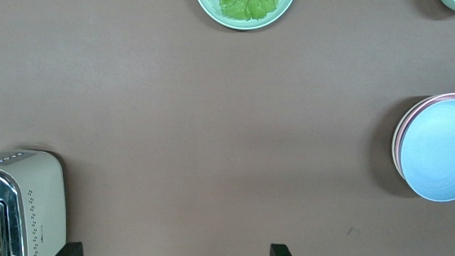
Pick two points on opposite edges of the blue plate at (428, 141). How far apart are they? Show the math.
True size ≈ 18.0 cm
Edges: (427, 107), (427, 199)
Apparent size = 199 - 107 = 92 px
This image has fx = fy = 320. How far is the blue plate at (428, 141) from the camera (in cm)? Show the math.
Distance from the camera = focal length · true size / apparent size = 320 · 18.0 / 92 = 62.6 cm
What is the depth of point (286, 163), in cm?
65.0
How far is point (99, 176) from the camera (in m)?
0.650
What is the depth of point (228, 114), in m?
0.634
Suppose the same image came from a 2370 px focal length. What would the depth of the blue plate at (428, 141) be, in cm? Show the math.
Distance from the camera = focal length · true size / apparent size = 2370 · 18.0 / 92 = 463.7 cm
